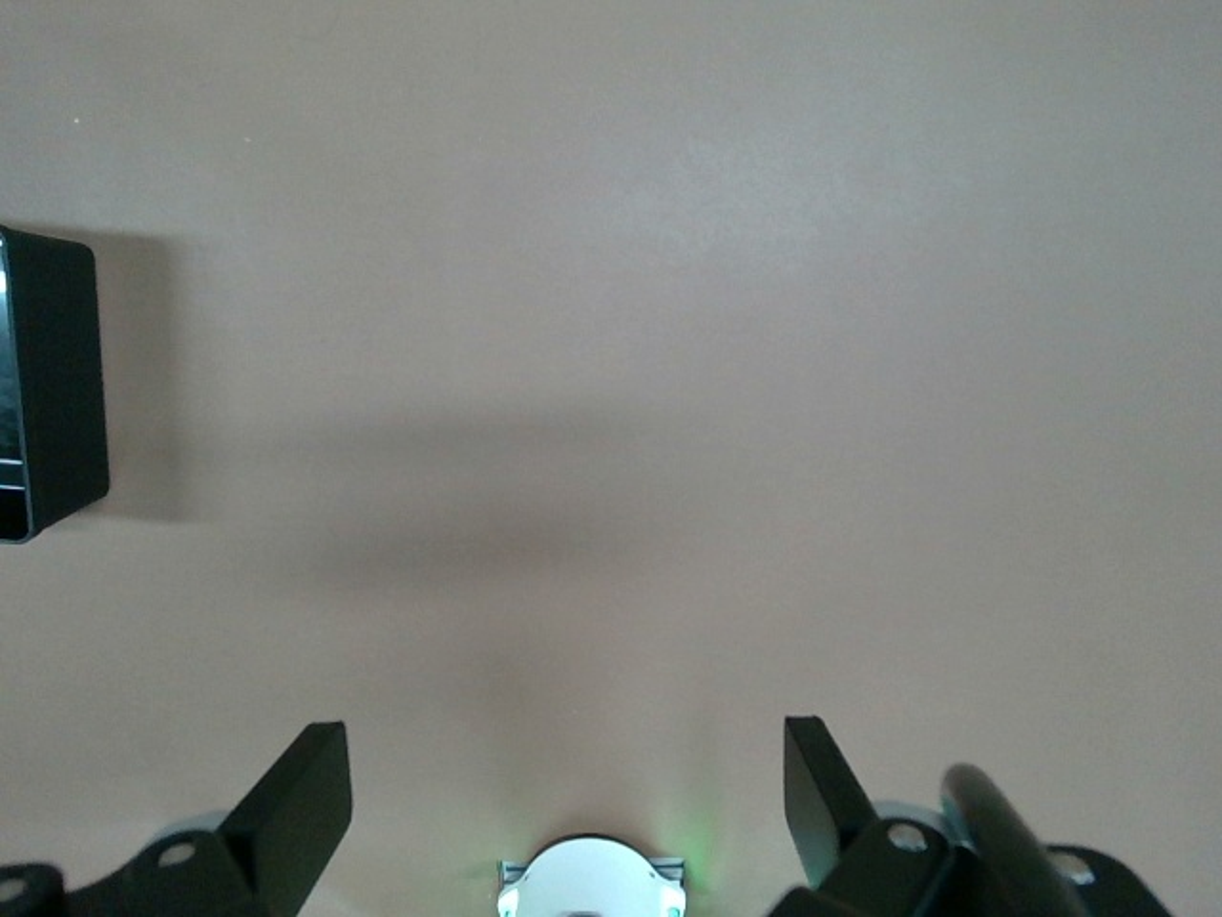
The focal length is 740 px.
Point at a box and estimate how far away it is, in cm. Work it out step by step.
Location: (48, 383)
Opposite edges: (55, 239), (55, 524)
Size in pixels = 524 − 239 = 285 px
Physical size ≈ 22.2 cm
Depth = focal length × physical size / size in pixels = 740 × 22.2 / 285 = 57.6 cm
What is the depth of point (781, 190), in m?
0.594
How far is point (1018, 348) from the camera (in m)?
0.618
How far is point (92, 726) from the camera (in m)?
0.718
